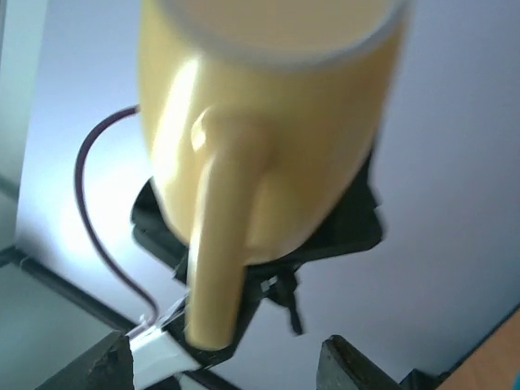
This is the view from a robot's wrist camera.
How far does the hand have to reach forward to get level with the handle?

0.4 inches

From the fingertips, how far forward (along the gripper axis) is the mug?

0.4 inches

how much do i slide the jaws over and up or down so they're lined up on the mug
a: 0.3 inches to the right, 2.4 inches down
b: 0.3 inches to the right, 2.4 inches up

b: 0.3 inches to the right, 2.4 inches up

